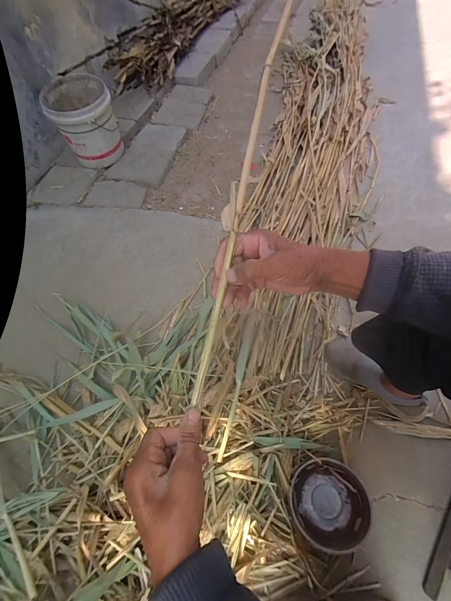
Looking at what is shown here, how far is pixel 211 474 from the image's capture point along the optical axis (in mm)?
618

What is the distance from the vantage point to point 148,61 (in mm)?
1598

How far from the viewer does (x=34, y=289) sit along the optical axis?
3.157ft

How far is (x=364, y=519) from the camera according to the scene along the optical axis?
1.893 ft

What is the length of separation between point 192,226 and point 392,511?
3.434 feet

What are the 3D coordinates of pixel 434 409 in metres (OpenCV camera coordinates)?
(0.530, 0.277, 0.708)

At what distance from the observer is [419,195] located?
1110 millimetres

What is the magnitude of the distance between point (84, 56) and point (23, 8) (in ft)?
1.011

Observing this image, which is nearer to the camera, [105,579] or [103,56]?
[105,579]

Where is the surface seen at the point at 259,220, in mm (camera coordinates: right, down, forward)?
(137, -319, 1110)

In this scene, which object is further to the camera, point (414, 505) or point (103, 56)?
point (103, 56)

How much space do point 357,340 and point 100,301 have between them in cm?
79.3

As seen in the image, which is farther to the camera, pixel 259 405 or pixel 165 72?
pixel 165 72

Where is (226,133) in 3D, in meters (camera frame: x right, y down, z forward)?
(0.003, -0.914, 1.530)

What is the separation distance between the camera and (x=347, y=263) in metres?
0.315

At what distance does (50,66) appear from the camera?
126.9cm

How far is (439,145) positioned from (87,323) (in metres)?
1.596

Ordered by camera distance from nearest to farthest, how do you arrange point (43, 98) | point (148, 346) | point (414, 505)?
point (414, 505)
point (148, 346)
point (43, 98)

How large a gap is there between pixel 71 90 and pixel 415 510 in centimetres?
185.8

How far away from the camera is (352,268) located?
31.5 centimetres

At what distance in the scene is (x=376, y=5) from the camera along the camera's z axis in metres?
1.709

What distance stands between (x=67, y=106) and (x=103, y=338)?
111.3 centimetres

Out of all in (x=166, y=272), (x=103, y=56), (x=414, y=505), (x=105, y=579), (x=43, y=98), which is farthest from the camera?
(x=103, y=56)
